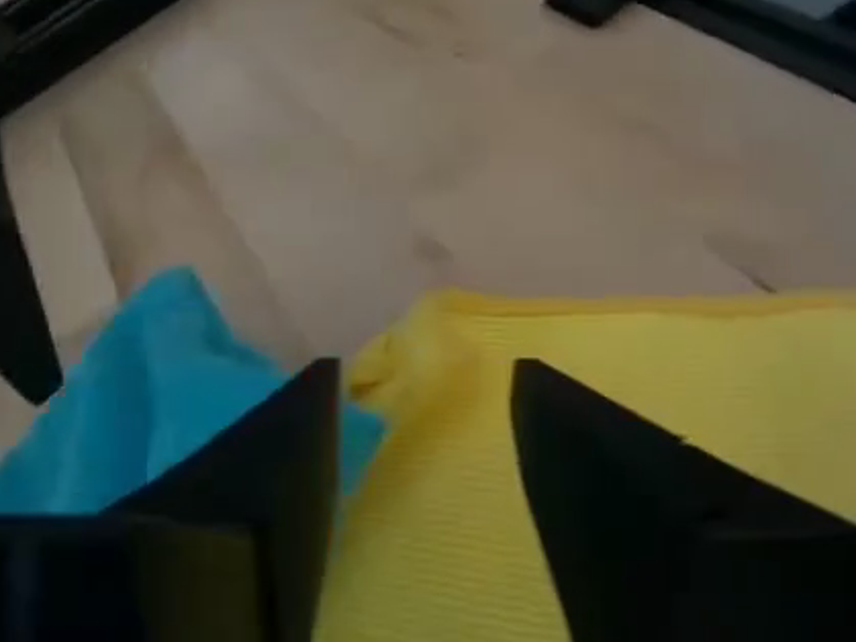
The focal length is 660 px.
Prompt: If someone blew on the yellow towel near (x=854, y=393) from the side facing the middle of the photo, which way would it drift in the image, right or left?
Response: right

Prompt: Should the operator aim the camera further left or right to frame the soft blue microfiber towel near (x=133, y=424) in the middle?
Response: left

Prompt: Panning which way, left or right, would be a mistake if you want the soft blue microfiber towel near (x=133, y=424) centred in the shot?
Response: right

